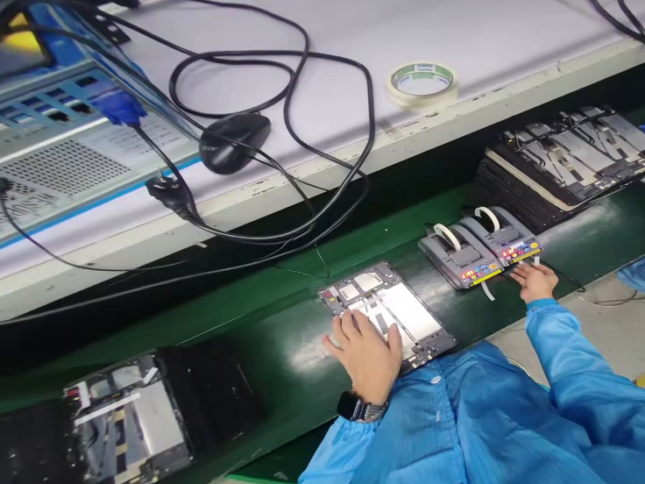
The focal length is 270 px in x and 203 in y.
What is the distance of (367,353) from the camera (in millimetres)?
418

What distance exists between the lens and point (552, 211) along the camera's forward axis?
1.502ft

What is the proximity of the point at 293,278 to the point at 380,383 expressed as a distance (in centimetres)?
46.7

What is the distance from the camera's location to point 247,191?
380 mm

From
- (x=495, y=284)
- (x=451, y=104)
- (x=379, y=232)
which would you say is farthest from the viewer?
(x=379, y=232)

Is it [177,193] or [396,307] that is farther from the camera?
[396,307]

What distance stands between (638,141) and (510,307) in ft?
1.864

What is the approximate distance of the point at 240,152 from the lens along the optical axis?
39.2 cm

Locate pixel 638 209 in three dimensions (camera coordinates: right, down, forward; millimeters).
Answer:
(867, -129, 540)

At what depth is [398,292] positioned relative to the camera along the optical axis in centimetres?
49.0

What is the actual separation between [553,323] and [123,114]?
2.111ft

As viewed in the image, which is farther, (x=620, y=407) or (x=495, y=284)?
(x=495, y=284)

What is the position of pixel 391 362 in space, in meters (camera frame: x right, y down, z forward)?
(0.101, 0.246, 0.401)

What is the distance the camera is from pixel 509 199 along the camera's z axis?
21.16 inches

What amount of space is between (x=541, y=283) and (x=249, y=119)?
0.588 meters

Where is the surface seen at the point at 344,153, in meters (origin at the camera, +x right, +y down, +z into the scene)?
(0.029, -0.144, 0.357)

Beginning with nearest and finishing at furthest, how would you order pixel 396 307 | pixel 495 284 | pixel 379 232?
pixel 396 307 < pixel 495 284 < pixel 379 232

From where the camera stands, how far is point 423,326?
1.467 feet

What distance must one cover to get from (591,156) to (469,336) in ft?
1.897

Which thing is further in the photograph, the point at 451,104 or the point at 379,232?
the point at 379,232

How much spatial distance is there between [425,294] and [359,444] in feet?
1.386

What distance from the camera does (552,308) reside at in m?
0.383

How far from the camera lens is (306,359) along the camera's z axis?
2.361ft
